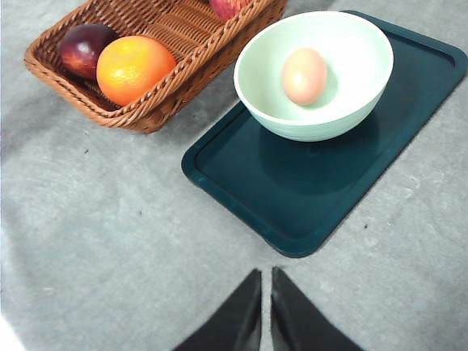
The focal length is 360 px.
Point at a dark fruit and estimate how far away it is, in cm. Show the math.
Pixel: (83, 43)
Endpoints: (71, 72), (98, 24)
Apparent span = sqrt((98 - 71)**2 + (72 - 24)**2) = 55 px
Real span ~ 5.9 cm
Depth = focal length * real span / apparent span = 360 * 5.9 / 55 = 38.6 cm
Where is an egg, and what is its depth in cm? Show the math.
Pixel: (304, 71)
Endpoints: (304, 48), (304, 105)
Apparent span = 105 - 48 = 57 px
Real span ~ 5.5 cm
Depth = focal length * real span / apparent span = 360 * 5.5 / 57 = 34.7 cm
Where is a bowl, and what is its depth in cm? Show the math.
Pixel: (356, 52)
Endpoints: (262, 124), (366, 20)
Apparent span = sqrt((366 - 262)**2 + (124 - 20)**2) = 147 px
Real span ~ 13.4 cm
Depth = focal length * real span / apparent span = 360 * 13.4 / 147 = 32.8 cm
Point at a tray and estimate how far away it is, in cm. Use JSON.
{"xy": [292, 189], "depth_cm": 32.3}
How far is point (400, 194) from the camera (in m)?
0.308
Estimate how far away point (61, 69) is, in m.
0.412
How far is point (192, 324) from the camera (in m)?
0.286
